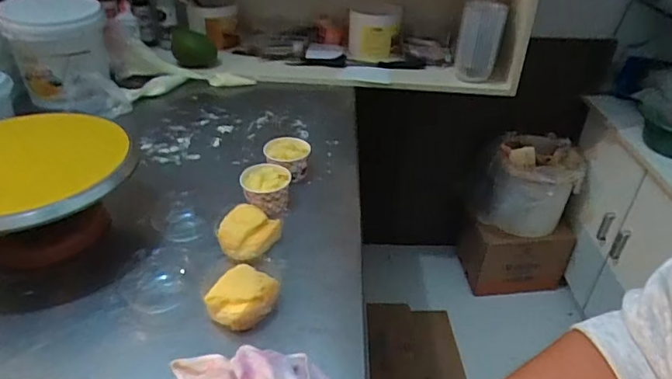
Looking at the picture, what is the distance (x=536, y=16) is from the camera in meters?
1.424

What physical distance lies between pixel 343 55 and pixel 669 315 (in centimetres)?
112.2

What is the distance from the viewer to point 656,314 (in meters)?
0.302

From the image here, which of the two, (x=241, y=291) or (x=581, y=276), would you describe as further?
(x=581, y=276)

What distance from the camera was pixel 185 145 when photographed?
0.973m

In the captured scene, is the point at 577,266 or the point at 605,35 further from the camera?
the point at 577,266

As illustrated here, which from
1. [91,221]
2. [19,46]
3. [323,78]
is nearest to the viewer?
[91,221]

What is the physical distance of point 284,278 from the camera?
68.1cm

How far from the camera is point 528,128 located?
6.201ft

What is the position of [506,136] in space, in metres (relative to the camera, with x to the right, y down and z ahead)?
(0.622, -0.194, 1.825)

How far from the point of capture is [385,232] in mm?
2010

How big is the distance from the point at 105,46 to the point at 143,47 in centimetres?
8.9

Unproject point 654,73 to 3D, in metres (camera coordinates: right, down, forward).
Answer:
(0.969, -0.353, 1.520)

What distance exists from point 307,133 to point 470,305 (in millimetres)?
1111

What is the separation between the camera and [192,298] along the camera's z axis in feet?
2.114

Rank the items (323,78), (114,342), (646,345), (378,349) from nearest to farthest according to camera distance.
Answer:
(646,345) → (114,342) → (323,78) → (378,349)

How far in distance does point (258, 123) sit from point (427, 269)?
112.3 cm

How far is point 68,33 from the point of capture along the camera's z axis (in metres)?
0.982

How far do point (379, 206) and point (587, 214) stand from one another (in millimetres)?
718

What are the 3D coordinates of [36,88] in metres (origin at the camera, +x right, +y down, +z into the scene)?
(-0.623, -0.211, 1.040)

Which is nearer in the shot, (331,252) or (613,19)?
(331,252)

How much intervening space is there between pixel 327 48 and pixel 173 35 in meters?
0.390

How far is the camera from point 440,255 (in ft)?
6.581
